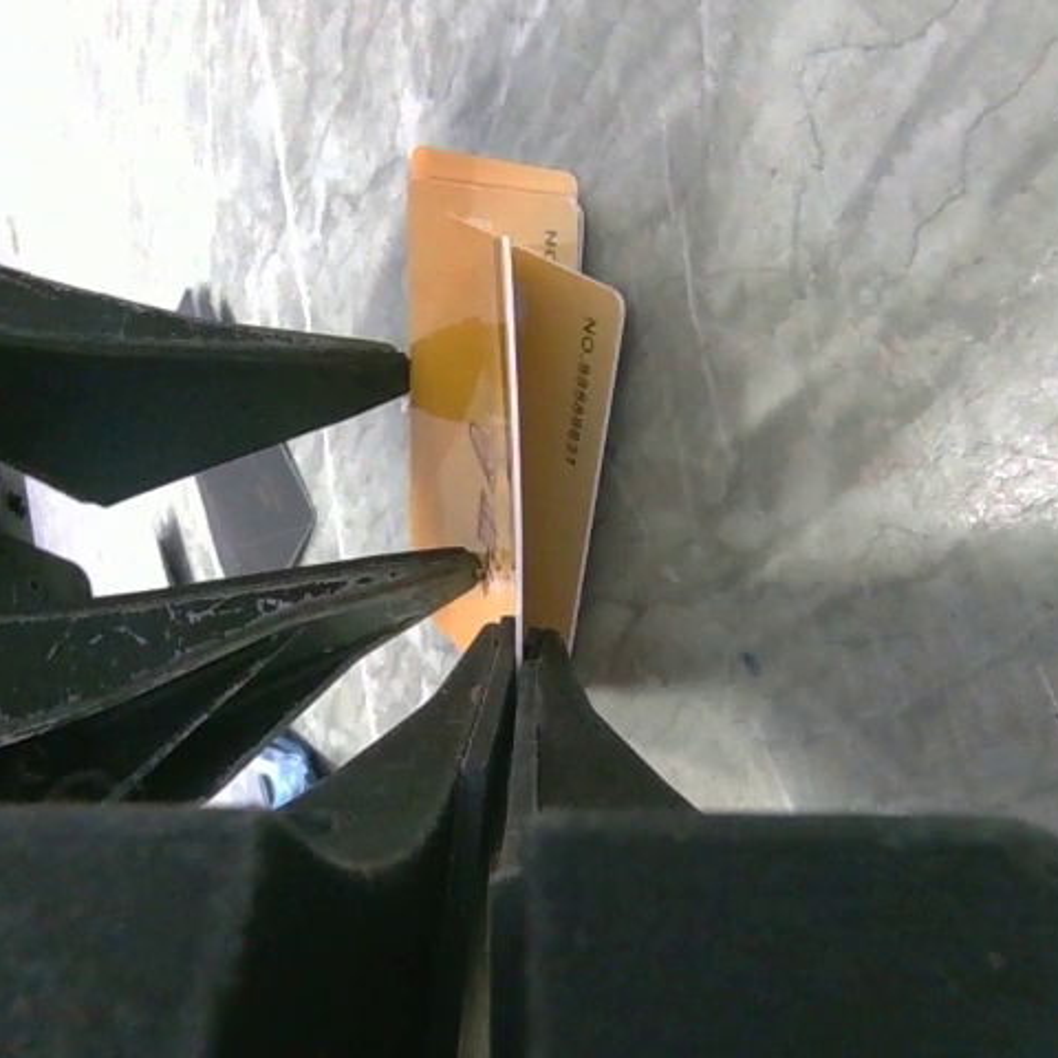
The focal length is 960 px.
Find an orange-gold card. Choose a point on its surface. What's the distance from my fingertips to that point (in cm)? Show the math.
Where the fingertips would meet: pixel (522, 645), depth ≈ 14.9 cm
Orange-gold card: pixel (571, 309), depth ≈ 14.2 cm
Ahead = object depth - fingertip depth = 14.2 - 14.9 = -0.7 cm
Right of the fingertips ≈ 0.8 cm
Down from the fingertips ≈ -5.1 cm
Distance = √(ahead² + right² + down²) = √((-0.7)² + 0.8² + (-5.1)²) = 5.2 cm
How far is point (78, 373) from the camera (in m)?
0.166
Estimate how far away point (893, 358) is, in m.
0.110
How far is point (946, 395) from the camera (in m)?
0.105
